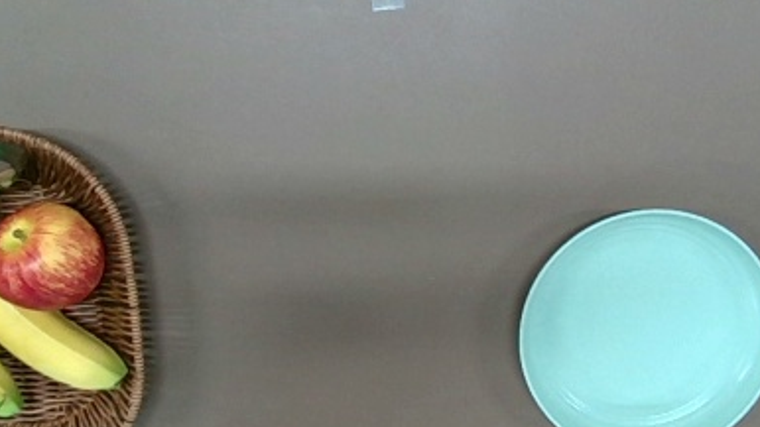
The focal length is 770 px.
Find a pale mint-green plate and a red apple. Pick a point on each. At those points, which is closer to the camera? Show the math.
Pale mint-green plate: pixel (650, 317), depth ~ 59.1 cm
Red apple: pixel (42, 258), depth ~ 50.9 cm
Compare the depths: 50.9 < 59.1
Closer to the camera: red apple
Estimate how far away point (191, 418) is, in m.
0.605
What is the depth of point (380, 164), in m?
0.574
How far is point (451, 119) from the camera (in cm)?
56.9
